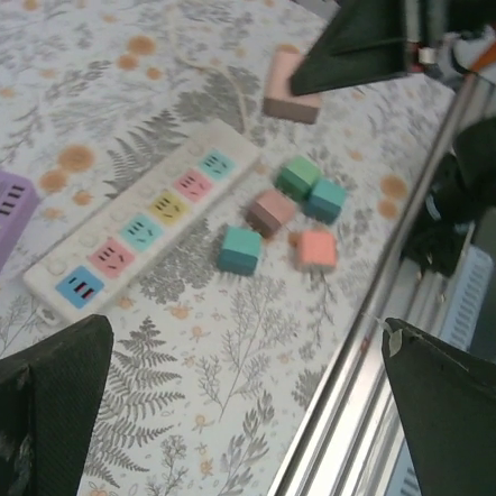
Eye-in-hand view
Q1. If the robot shifts sideways to the camera's left, does it go away from or toward the white power strip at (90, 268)?
A1. Toward

Q2. For someone standing in front of the camera and facing it, is the white power strip to their left or right?
A2. Right

